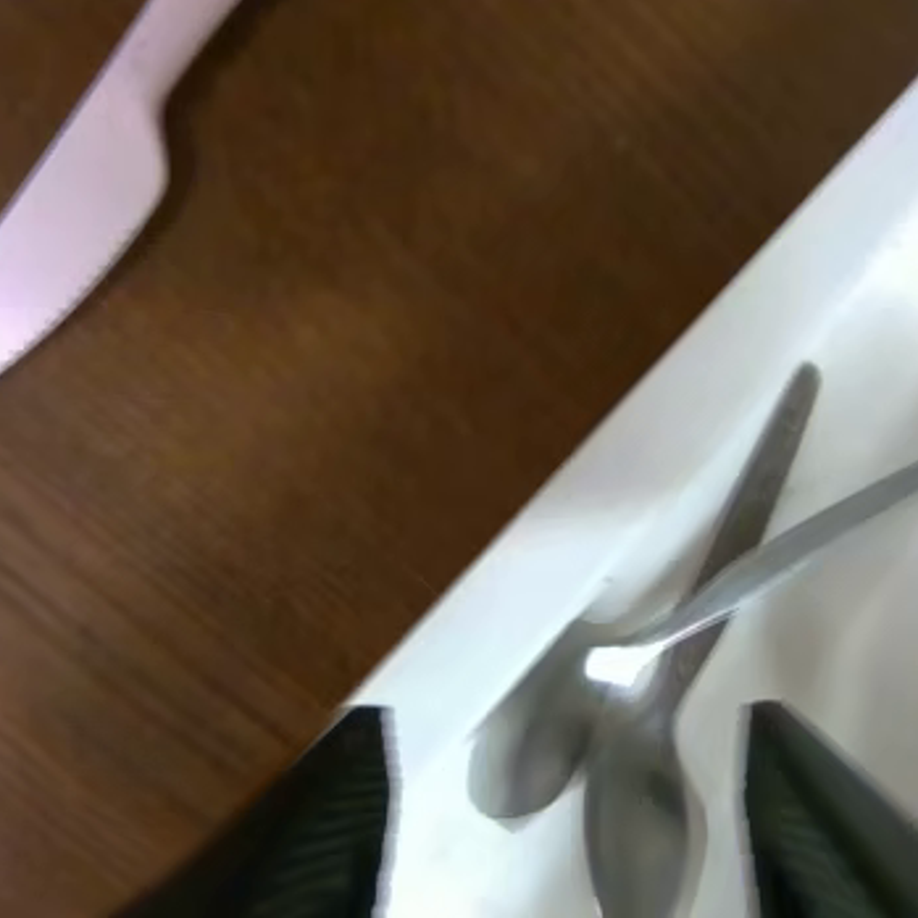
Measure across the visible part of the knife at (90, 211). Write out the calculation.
Physical size ≈ 2.4 cm
Edge pixels: (34, 171), (130, 240)
Apparent size = √((130 - 34)² + (240 - 171)²) = 118 px
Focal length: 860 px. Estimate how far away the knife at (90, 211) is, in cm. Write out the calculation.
Depth = focal length · physical size / apparent size = 860 · 2.4 / 118 = 17.5 cm
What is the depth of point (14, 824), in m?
0.161
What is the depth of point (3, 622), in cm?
16.6
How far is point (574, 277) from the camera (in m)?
0.205
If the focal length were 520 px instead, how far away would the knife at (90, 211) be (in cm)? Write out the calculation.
Depth = focal length · physical size / apparent size = 520 · 2.4 / 118 = 10.6 cm
